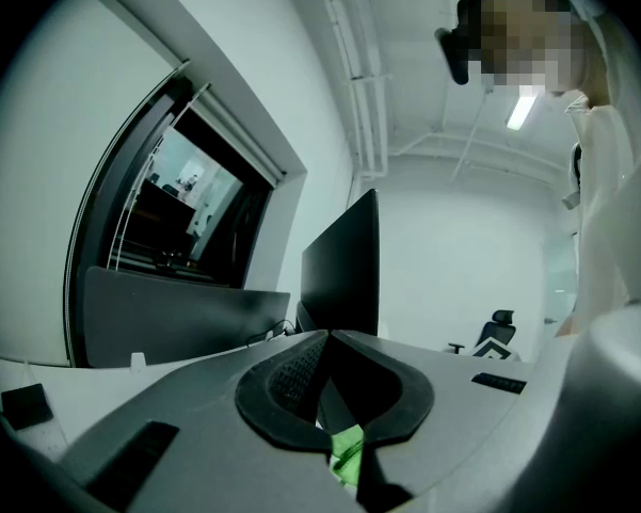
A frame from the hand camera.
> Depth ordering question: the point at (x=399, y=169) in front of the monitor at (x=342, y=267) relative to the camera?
no
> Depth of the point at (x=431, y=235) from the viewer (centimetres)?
about 191.2cm
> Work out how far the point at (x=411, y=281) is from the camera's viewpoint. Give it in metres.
about 1.885m
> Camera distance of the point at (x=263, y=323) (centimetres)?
about 70.9cm
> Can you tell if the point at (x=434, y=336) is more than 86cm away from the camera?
yes
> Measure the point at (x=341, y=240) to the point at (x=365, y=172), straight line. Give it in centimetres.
about 227.7cm
